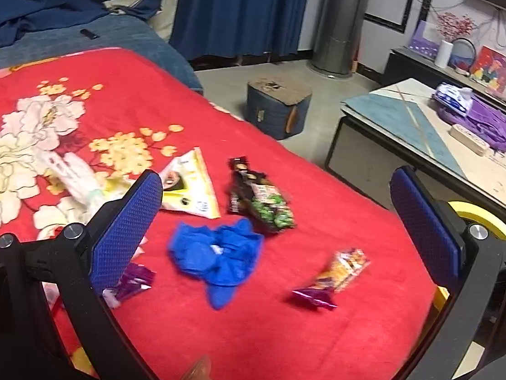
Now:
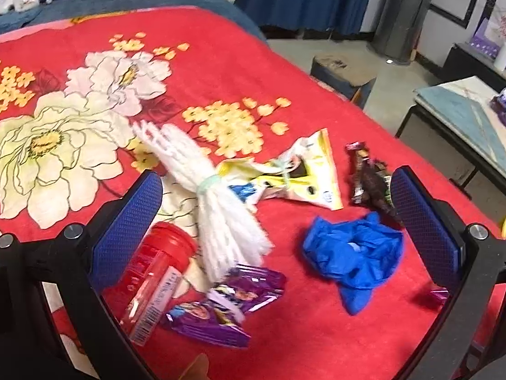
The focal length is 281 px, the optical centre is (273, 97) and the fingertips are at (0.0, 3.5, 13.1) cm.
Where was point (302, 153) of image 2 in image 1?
[178, 170]
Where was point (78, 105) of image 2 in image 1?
[11, 143]
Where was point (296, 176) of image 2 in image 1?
[171, 189]
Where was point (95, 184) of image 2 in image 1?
[18, 203]
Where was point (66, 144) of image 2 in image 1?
out of view
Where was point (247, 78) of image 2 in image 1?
[148, 110]
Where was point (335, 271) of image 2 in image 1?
[191, 267]
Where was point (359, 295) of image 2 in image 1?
[221, 292]
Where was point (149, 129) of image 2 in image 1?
[51, 157]
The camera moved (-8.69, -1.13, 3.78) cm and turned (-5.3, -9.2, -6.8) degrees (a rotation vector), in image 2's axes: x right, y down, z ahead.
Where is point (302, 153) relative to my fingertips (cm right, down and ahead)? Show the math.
Same point in image 1: (178, 170)
Lens distortion: too large to triangulate
Depth ≈ 25.6 cm
Right of the camera = (x − centre x) × depth ÷ focal length = (302 − 273) × 25.6 ÷ 281 = 2.6 cm
Down from the camera = (y − centre y) × depth ÷ focal length = (153 − 97) × 25.6 ÷ 281 = 5.1 cm
Offset = (right, down, depth) − fingertips = (2.6, 5.1, 25.6) − (0.0, 3.5, 13.1) = (2.6, 1.6, 12.5) cm
Between the fingers? no
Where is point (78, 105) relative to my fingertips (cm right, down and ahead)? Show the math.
Same point in image 1: (11, 143)
Lens distortion: too large to triangulate
Depth ≈ 25.7 cm
Right of the camera ≈ -21.5 cm
Down from the camera ≈ 0.9 cm
Offset = (right, down, depth) − fingertips = (-21.5, 0.9, 25.7) − (0.0, 3.5, 13.1) = (-21.5, -2.6, 12.6) cm
Between the fingers? no
